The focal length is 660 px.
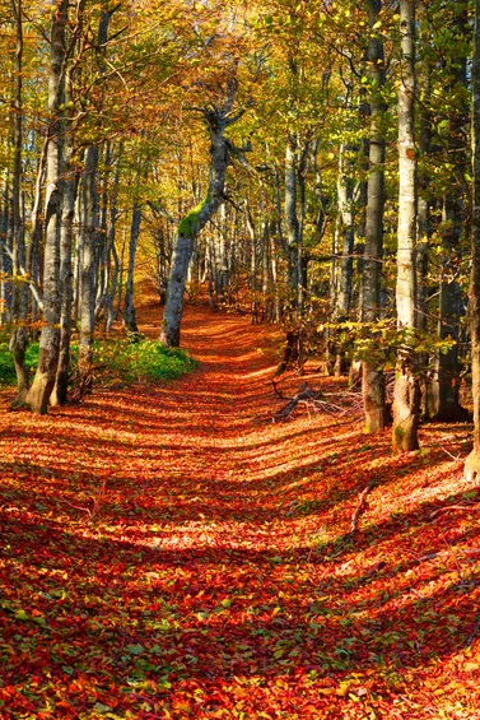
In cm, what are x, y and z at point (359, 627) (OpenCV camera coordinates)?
(109, 243, 598)

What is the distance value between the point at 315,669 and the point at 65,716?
2046 millimetres

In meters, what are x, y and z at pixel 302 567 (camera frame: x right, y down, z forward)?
(0.71, 2.35, 7.45)

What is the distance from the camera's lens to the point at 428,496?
26.7 ft

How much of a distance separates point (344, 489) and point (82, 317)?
10106mm

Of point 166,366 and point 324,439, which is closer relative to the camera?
point 324,439

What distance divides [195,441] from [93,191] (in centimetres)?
853

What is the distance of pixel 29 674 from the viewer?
4.35m

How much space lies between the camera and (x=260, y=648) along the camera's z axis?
5.57 metres

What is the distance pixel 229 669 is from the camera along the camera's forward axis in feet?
16.8

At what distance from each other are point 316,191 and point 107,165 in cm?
855

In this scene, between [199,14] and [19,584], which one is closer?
[19,584]

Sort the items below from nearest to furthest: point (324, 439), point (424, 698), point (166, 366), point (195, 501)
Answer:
point (424, 698) < point (195, 501) < point (324, 439) < point (166, 366)

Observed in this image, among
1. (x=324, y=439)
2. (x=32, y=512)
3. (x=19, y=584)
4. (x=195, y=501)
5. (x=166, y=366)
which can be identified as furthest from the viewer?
(x=166, y=366)

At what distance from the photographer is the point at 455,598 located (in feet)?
19.4

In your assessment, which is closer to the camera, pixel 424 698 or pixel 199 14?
pixel 424 698

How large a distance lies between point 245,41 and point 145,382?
36.4ft

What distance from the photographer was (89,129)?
13.3m

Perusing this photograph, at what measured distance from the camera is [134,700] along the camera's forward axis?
446cm

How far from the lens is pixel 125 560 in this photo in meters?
7.08

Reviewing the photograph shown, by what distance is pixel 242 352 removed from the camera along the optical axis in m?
32.8

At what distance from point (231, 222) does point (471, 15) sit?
140 ft

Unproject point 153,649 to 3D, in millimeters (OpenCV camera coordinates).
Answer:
(-696, 2323, 5277)
